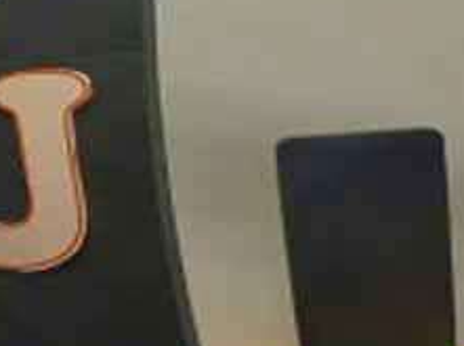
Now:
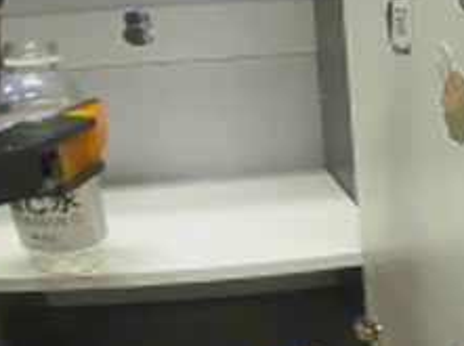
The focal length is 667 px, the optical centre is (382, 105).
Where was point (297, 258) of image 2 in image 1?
out of view
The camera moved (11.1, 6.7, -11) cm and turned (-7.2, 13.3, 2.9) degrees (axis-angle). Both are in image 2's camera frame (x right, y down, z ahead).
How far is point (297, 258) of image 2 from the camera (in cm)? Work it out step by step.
In image 1: out of view, so can't triangulate
Depth by eye ≈ 56.4 cm
